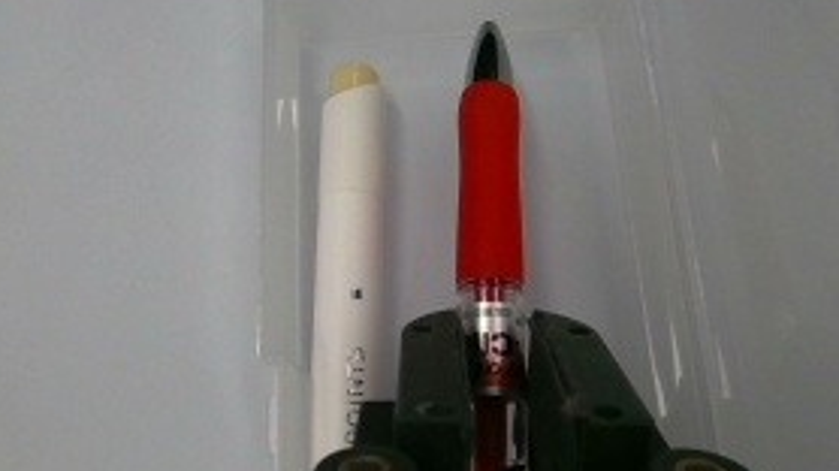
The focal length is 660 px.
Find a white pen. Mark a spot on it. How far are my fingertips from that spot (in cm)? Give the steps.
Where the fingertips would meet: pixel (479, 355), depth ~ 11.2 cm
White pen: pixel (345, 264), depth ~ 11.7 cm
Forward = object depth - fingertip depth = 11.7 - 11.2 = 0.5 cm
Right of the fingertips ~ -2.3 cm
Down from the fingertips ~ -1.6 cm
Distance = sqrt(forward**2 + right**2 + down**2) = sqrt(0.5**2 + (-2.3)**2 + (-1.6)**2) = 2.8 cm
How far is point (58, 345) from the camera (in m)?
0.130
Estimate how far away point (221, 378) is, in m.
0.127
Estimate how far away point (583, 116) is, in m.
0.138
